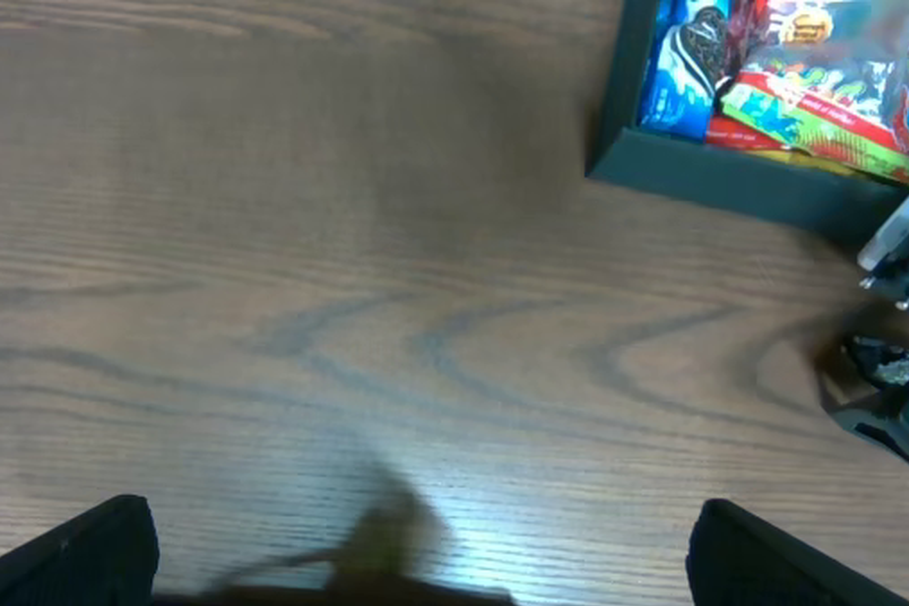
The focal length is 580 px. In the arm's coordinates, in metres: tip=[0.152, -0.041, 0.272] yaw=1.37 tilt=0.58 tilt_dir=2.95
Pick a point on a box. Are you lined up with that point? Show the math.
Box: pixel (839, 207)
Where the gripper would land: (416, 428)
Error right in the picture ≈ 0.253 m
Error up in the picture ≈ 0.136 m
Picture right, in the arm's axes = (cos(yaw), sin(yaw)) = (cos(1.37), sin(1.37)) = (0.199, 0.980)
Picture up, in the arm's axes = (-sin(yaw), cos(yaw)) = (-0.980, 0.199)
Move = error right · picture right + error up · picture up = 0.253 · (0.199, 0.980) + 0.136 · (-0.980, 0.199) = (-0.083, 0.275) m
Goal = tip + move = (0.152, -0.041) + (-0.083, 0.275) = (0.069, 0.234) m
Distance to move = √((-0.083)² + 0.275²) = 0.287 m
Lined up (within 0.02 m)? 0.287 ≥ 0.02, so no
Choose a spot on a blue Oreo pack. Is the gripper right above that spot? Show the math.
Blue Oreo pack: pixel (689, 60)
Where the gripper would land: (416, 428)
Error right in the picture ≈ 0.145 m
Error up in the picture ≈ 0.202 m
Picture right, in the arm's axes = (cos(yaw), sin(yaw)) = (cos(1.37), sin(1.37)) = (0.199, 0.980)
Picture up, in the arm's axes = (-sin(yaw), cos(yaw)) = (-0.980, 0.199)
Move = error right · picture right + error up · picture up = 0.145 · (0.199, 0.980) + 0.202 · (-0.980, 0.199) = (-0.169, 0.182) m
Goal = tip + move = (0.152, -0.041) + (-0.169, 0.182) = (-0.017, 0.141) m
Distance to move = √((-0.169)² + 0.182²) = 0.248 m
Lined up (within 0.02 m)? 0.248 ≥ 0.02, so no
